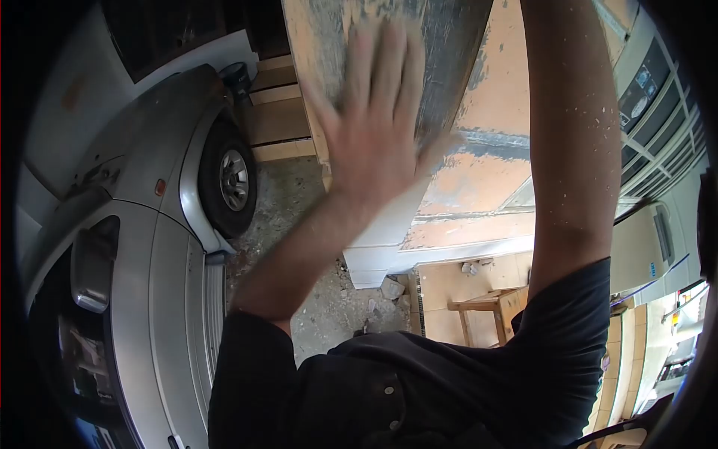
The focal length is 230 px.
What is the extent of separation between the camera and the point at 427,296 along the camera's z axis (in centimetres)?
122.6

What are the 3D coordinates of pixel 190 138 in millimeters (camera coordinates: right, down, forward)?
(-869, -425, 822)

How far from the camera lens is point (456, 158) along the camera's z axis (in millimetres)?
397

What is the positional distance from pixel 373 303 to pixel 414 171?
4.447ft

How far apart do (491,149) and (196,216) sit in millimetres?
1238

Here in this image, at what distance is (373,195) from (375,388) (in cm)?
22.7

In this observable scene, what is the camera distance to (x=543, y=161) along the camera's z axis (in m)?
0.147

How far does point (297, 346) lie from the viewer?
1342mm

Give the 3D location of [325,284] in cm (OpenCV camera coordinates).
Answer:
(-27.2, 39.4, 146.3)

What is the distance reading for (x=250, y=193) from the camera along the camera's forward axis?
1.592 meters

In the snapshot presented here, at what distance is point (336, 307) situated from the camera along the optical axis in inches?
56.40

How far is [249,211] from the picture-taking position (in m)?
1.587

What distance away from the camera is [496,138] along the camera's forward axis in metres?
0.354

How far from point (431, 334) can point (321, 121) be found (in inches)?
47.79

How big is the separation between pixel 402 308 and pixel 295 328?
0.728 m

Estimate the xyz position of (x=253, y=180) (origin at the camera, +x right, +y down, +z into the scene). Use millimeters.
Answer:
(-908, -356, 1658)

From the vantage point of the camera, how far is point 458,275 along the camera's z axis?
4.155 feet
